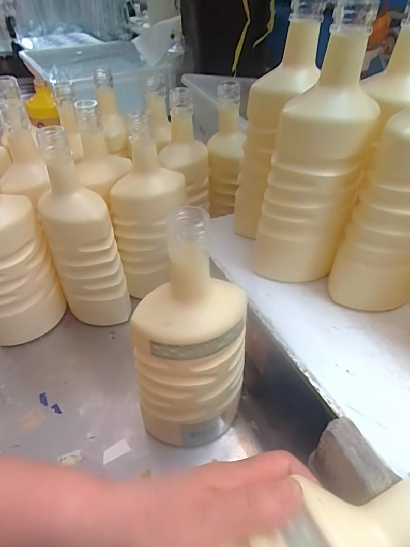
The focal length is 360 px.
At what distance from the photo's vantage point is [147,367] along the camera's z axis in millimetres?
308

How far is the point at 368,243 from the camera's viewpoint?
0.319 meters

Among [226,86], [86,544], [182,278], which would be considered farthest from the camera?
[226,86]

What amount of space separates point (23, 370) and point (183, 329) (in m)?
0.280

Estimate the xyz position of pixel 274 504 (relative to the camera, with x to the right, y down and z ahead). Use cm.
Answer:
(3.8, 12.6, 20.0)

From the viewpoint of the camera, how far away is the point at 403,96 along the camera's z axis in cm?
33.6

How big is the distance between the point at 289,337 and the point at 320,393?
0.057m

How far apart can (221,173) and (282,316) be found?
0.859ft

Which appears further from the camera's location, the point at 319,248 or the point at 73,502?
the point at 319,248

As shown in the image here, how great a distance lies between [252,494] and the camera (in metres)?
0.205

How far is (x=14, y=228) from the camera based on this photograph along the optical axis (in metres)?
0.392

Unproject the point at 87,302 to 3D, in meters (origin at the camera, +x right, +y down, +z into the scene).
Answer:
(-0.151, 0.037, 0.469)

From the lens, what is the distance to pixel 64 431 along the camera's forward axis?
15.35 inches

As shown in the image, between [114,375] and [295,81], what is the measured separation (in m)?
0.381

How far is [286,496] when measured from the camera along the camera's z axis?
0.202m

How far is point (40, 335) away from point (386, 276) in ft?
1.373

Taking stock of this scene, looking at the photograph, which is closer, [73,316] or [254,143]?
[254,143]

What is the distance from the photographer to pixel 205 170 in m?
0.531

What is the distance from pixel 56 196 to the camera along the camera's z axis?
0.399m

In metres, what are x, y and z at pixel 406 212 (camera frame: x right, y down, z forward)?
(0.165, -0.050, 0.297)

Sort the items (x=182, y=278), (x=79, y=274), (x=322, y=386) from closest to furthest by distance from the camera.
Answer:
(x=182, y=278) < (x=322, y=386) < (x=79, y=274)

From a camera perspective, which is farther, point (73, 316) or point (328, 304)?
point (73, 316)

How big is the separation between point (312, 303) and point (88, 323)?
0.983ft
